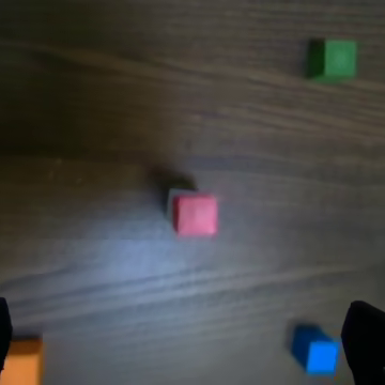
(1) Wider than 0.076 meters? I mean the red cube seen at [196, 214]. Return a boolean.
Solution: false
